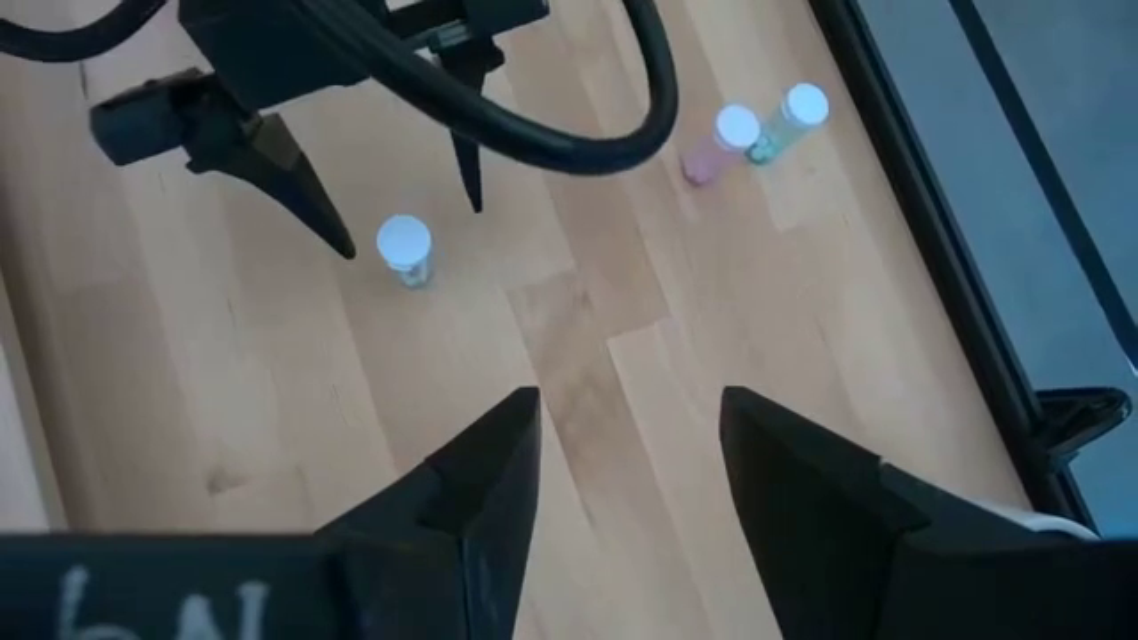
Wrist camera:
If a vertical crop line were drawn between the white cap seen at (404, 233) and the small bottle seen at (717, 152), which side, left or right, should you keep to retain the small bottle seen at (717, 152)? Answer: Right.
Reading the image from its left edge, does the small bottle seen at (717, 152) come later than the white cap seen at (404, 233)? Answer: Yes.
